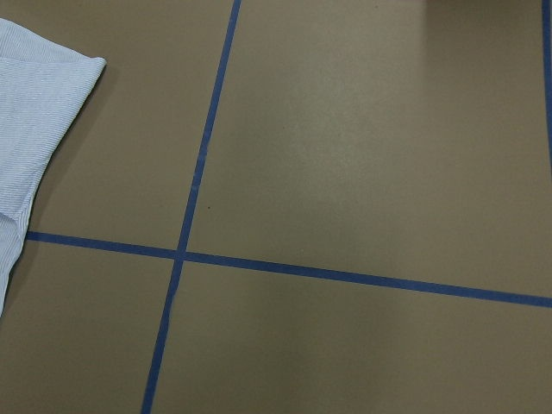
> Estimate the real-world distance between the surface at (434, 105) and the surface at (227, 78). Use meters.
Approximately 0.254 m.
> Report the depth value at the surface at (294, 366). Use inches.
Around 15.4 in.
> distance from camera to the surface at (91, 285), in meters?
Approximately 0.421 m.
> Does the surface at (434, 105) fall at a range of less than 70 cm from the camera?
yes
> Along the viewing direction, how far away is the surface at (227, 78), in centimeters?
About 49.8 cm.
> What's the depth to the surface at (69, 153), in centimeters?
Close to 47.2 cm.
